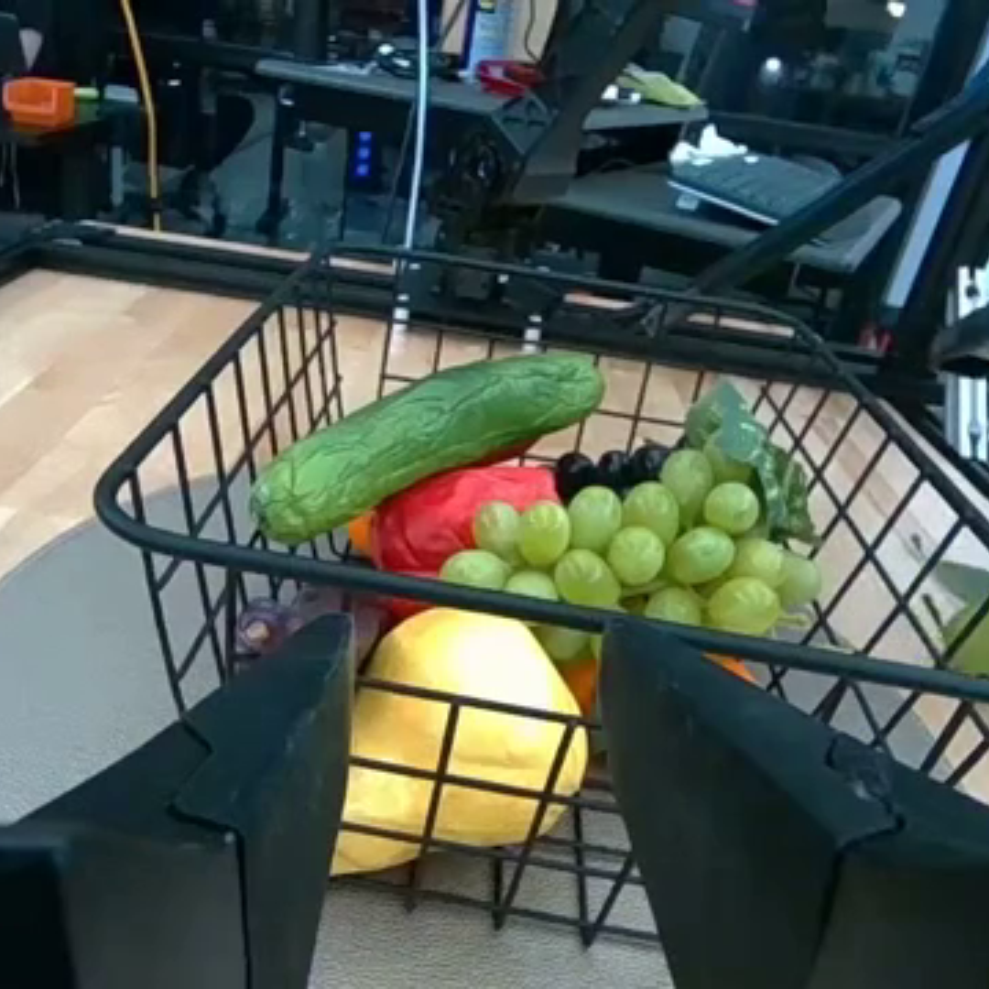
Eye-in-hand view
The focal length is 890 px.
How far does the TCP still need to travel forward to reach the level of the yellow fruit at 498,677?
A: 62 millimeters
B: 531 millimeters
C: 260 millimeters
D: 127 millimeters

D

How far do the fingertips need to slide left or right to match up with the yellow fruit at 498,677? Answer in millimeters.

Right 17 millimeters

Is the robot's tool lined up with the green cucumber at 435,438, allowing 46 millimeters of error?
A: No
B: Yes

B

How far ahead along the tool axis is the red pepper at 460,515 from the TCP?
A: 409 millimeters
B: 217 millimeters

B

Is the red pepper at 460,515 on the gripper's line, within 40 millimeters?
A: Yes
B: No

B

